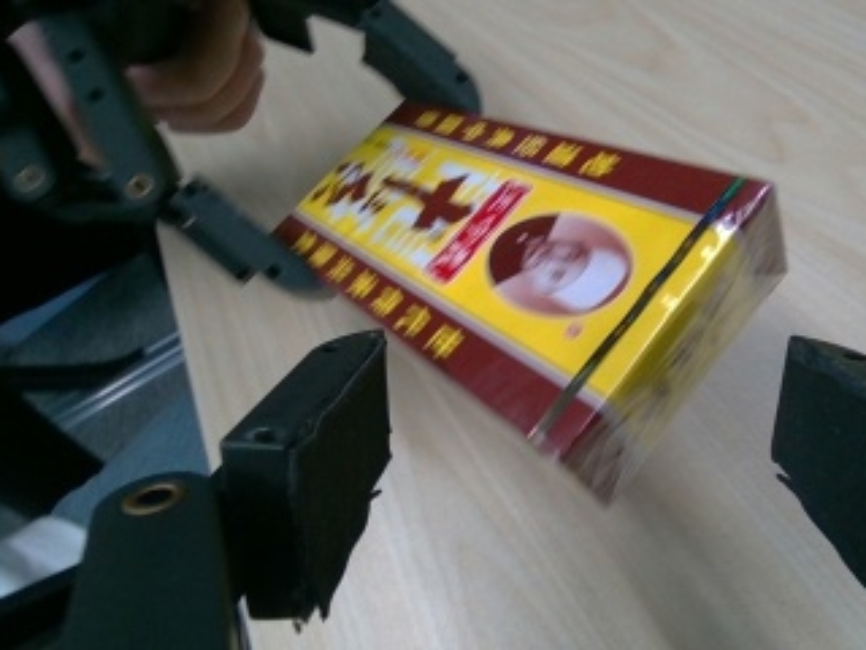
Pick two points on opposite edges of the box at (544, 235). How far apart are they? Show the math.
Actual size ~ 5.7 cm
Opposite edges: (442, 368), (613, 148)
Apparent size = sqrt((613 - 442)**2 + (368 - 148)**2) = 279 px
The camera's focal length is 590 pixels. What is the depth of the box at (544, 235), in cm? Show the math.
Distance from the camera = focal length * actual size / apparent size = 590 * 5.7 / 279 = 12.1 cm
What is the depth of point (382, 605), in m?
0.17
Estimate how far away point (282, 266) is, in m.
0.14
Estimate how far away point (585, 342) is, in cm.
9.9
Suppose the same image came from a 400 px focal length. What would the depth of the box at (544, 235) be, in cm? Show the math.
Distance from the camera = focal length * actual size / apparent size = 400 * 5.7 / 279 = 8.2 cm
